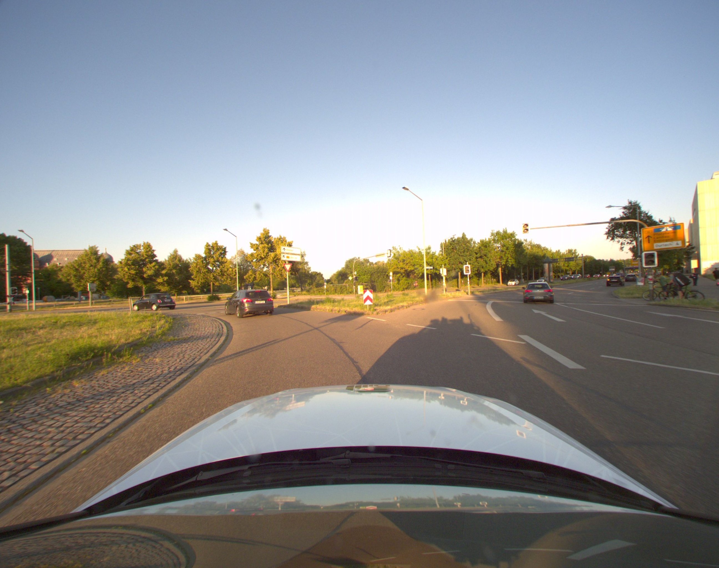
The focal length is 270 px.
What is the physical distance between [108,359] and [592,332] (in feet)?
38.7

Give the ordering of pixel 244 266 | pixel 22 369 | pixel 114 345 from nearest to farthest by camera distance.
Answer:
pixel 22 369
pixel 114 345
pixel 244 266

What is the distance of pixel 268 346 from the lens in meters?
6.90

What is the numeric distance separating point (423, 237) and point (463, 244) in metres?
29.0

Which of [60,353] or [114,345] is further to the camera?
[114,345]

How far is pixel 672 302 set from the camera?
14144 millimetres

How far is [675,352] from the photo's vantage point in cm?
535

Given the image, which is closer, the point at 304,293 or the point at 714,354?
the point at 714,354

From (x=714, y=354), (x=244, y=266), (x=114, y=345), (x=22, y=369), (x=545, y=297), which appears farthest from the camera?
(x=244, y=266)

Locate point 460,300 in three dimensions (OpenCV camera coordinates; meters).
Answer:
(7.73, 1.44, 21.62)

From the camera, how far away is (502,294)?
27.8 m

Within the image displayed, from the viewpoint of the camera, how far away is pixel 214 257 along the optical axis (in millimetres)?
41482

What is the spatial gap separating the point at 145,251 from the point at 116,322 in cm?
3731

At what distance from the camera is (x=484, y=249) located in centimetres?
5991

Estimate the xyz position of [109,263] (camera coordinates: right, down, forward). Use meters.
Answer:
(-44.66, -3.25, 47.08)

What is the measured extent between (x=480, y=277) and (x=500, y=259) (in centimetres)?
636

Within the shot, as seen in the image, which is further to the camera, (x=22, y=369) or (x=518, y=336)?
(x=518, y=336)

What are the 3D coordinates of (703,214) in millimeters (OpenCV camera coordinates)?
(85020, -16876, 67562)

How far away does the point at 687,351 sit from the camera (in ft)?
17.8

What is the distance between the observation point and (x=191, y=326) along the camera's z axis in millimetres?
10498

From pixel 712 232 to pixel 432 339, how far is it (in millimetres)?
104010

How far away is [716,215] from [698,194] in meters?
6.28

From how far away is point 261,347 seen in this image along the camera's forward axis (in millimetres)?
6856
